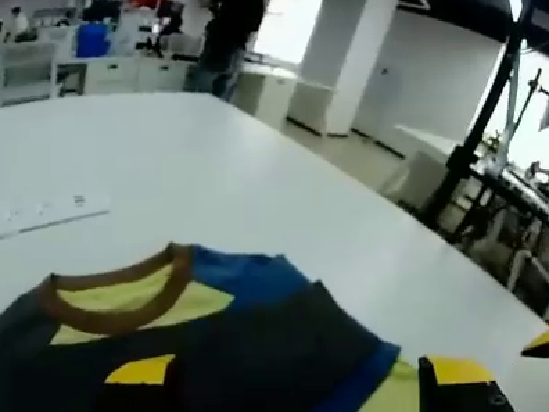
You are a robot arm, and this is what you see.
Prompt: The spot at pixel (x=352, y=222) — depth?
[A] 0.405 meters [B] 1.781 meters [C] 0.850 meters [D] 3.734 meters
Response: A

Prompt: Give me the range from the camera to the spot at pixel (x=429, y=89).
[A] 7.250 meters [B] 3.813 meters
Response: B

Prompt: Taking depth into account, what's the distance between the spot at pixel (x=429, y=89) and the spot at pixel (x=352, y=222)?
[A] 2.065 meters [B] 4.460 meters [C] 9.631 meters [D] 0.956 meters
Response: B

Prompt: distance from the spot at pixel (x=247, y=111) to the spot at pixel (x=261, y=375)?
[A] 1.156 meters [B] 4.423 meters [C] 1.808 meters [D] 2.828 meters
Response: D

Prompt: Quick one: depth of the spot at pixel (x=247, y=111)?
[A] 2.789 meters [B] 1.594 meters [C] 0.521 meters [D] 0.912 meters
Response: A

Prompt: From where the camera stands, is the spot at pixel (x=261, y=375) or the spot at pixel (x=343, y=9) closer?
[A] the spot at pixel (x=261, y=375) [B] the spot at pixel (x=343, y=9)
Response: A

Prompt: How far away from the viewer does the spot at pixel (x=273, y=315) sit?
[A] 0.677 meters [B] 0.219 meters [C] 1.191 meters [D] 0.385 meters
Response: B

Prompt: Give the depth of the spot at pixel (x=397, y=339) relative to the camera.
[A] 0.232 meters [B] 0.114 meters
Response: A

